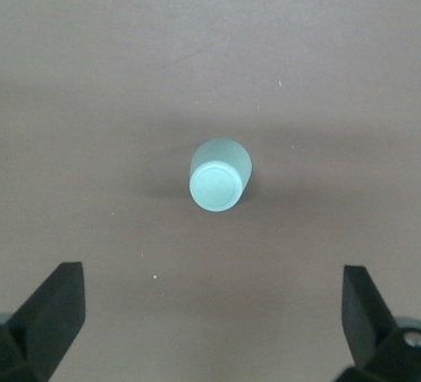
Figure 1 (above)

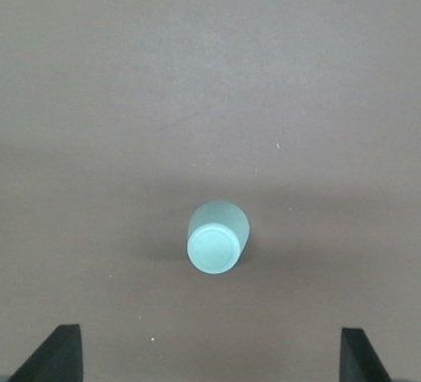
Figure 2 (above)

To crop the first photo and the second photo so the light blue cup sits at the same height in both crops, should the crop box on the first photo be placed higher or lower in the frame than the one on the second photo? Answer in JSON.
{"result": "higher"}
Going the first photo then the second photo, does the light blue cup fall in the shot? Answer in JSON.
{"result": "yes"}
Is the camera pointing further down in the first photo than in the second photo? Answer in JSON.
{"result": "yes"}
